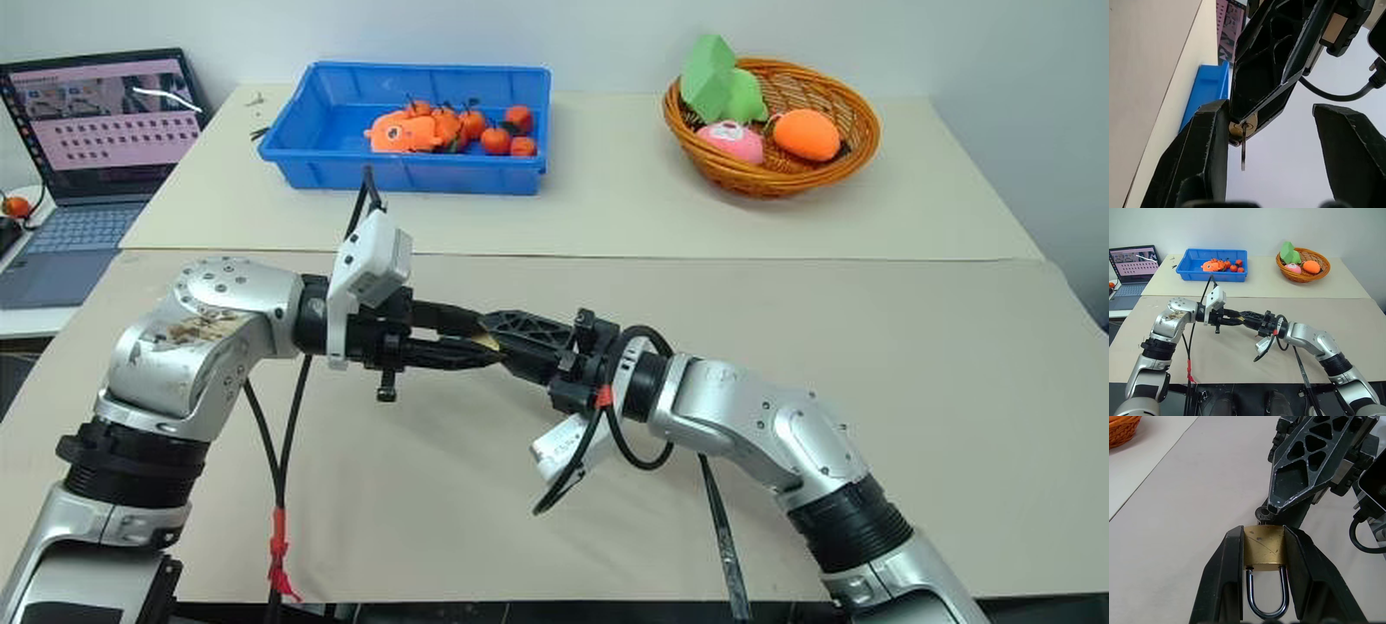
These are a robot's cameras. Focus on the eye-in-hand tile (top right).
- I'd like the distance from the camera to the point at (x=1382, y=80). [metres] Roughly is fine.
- Looks like 0.15 metres.
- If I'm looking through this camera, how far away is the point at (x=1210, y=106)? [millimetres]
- Approximately 94 millimetres.
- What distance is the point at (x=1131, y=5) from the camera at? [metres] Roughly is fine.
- 0.22 metres from the camera.
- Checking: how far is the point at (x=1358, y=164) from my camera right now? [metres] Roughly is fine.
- Somewhere near 0.07 metres.
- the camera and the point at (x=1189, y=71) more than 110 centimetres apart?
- No.
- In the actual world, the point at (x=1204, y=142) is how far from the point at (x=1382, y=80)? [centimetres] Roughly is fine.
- Just about 13 centimetres.
